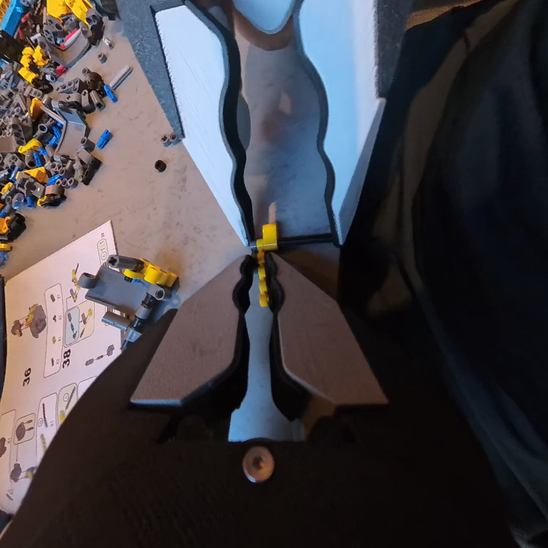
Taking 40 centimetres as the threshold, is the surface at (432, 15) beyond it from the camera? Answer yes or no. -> yes
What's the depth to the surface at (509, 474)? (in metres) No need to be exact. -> approximately 0.18 metres
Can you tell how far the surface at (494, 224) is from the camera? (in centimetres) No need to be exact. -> approximately 13 centimetres
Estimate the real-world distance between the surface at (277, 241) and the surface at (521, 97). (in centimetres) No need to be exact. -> approximately 12 centimetres
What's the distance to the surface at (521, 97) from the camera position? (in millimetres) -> approximately 115 millimetres
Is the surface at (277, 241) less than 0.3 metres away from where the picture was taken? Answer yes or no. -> yes
